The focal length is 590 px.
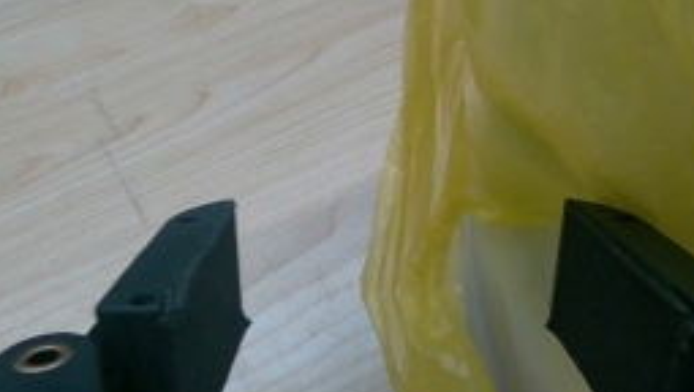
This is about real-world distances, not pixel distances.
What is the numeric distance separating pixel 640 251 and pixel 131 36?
1.006 feet

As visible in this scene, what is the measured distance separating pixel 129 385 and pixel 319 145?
20.1 cm

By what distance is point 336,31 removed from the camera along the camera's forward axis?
32.9cm

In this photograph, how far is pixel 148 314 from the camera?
73mm

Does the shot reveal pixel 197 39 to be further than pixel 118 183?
Yes

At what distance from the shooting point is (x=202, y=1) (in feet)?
1.154

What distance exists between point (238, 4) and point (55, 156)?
0.141m

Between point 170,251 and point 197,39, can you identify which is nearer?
point 170,251

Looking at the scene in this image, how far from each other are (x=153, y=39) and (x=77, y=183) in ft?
0.349

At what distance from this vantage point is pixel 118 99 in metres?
0.293

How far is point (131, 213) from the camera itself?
24.4 centimetres

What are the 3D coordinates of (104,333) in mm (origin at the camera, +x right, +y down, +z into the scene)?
(-30, 17, 73)

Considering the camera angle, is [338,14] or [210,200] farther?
[338,14]

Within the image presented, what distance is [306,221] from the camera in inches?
9.43

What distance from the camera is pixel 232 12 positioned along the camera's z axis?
0.344m

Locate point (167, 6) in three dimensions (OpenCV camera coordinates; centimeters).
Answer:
(-10.3, -10.8, 34.8)

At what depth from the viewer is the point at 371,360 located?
19.8cm
